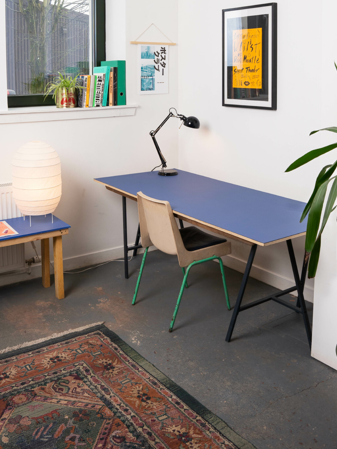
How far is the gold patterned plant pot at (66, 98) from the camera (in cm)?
369.3
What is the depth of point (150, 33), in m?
4.043
